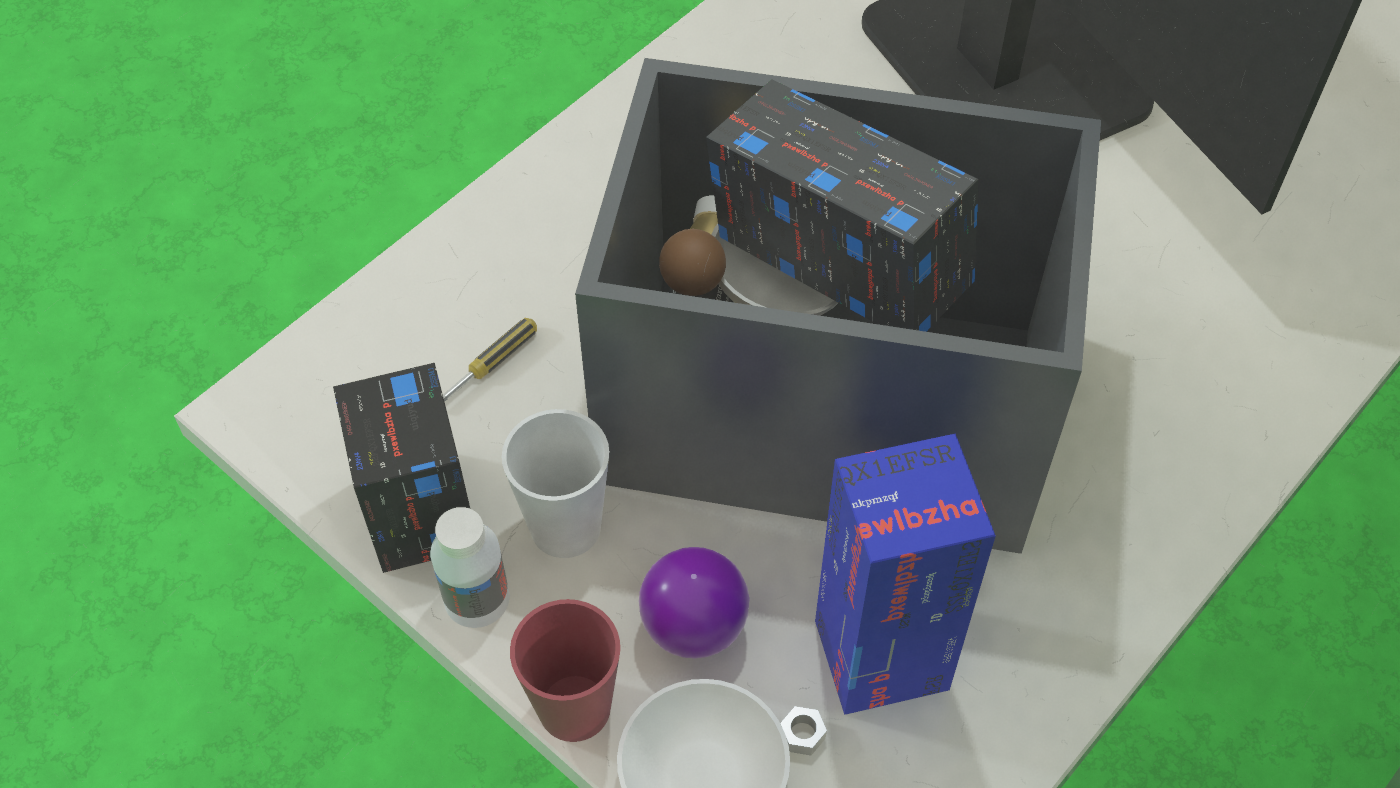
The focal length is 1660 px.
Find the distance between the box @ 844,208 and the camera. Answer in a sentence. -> Seen from the camera, the box @ 844,208 lies at a depth of 98.1 cm.
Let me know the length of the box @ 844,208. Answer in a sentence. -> The estimate for the length of the box @ 844,208 is 18.6 cm.
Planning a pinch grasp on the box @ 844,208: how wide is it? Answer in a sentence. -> For the box @ 844,208, the width is 10.9 cm.
